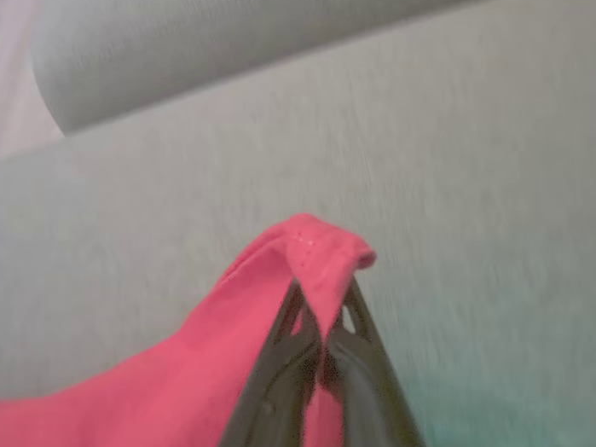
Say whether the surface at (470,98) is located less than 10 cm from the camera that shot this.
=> nope
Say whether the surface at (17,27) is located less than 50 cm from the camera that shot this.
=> nope
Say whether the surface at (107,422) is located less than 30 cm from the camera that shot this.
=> yep
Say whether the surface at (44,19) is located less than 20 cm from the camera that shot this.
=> nope
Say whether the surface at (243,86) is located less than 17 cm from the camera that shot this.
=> nope
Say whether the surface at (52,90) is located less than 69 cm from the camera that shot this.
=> yep
